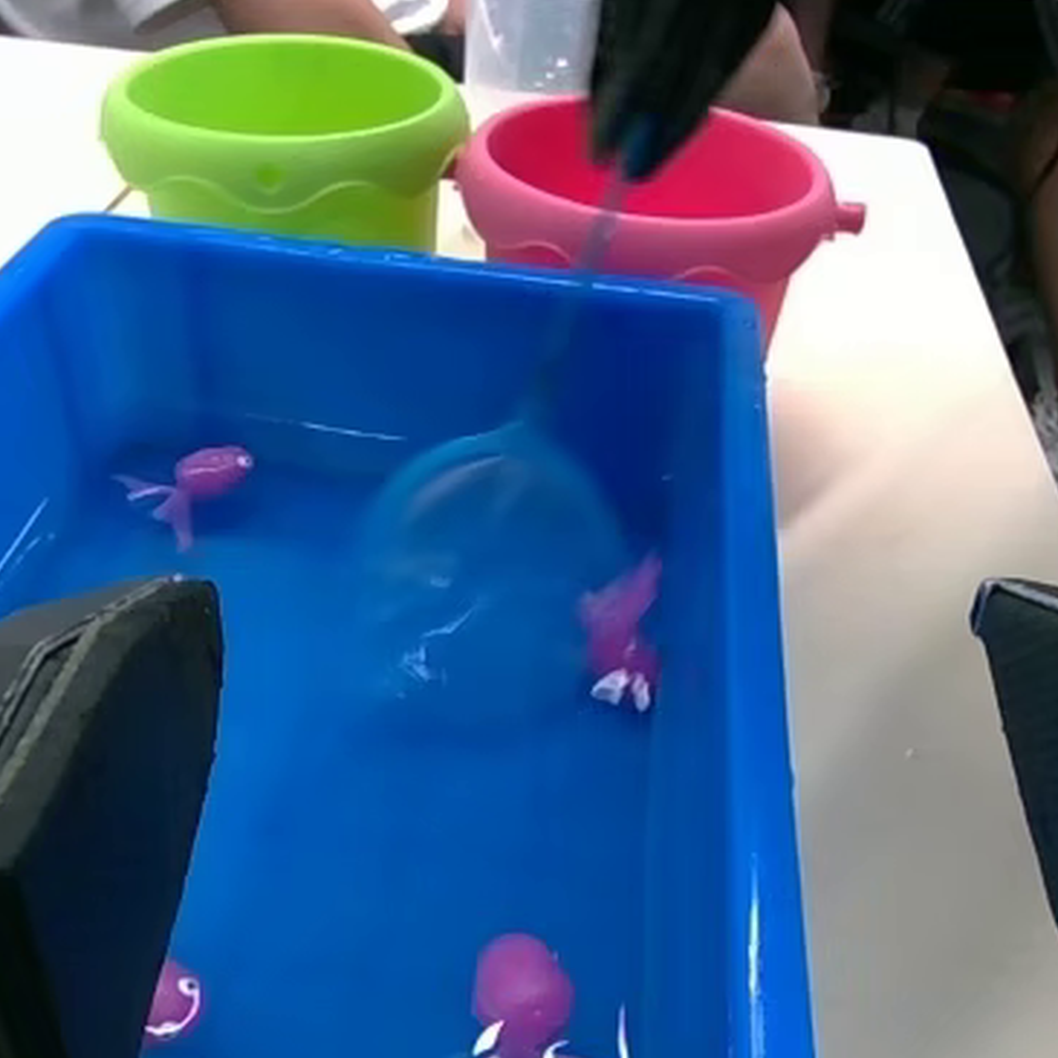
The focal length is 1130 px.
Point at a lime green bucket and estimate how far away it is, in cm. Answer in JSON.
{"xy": [302, 160], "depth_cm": 31.2}
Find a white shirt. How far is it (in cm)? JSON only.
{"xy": [114, 18], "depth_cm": 82.4}
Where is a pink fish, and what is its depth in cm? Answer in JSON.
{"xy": [622, 666], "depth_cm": 27.0}
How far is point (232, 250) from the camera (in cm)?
29.5
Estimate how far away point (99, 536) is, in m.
0.305
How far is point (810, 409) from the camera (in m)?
0.408
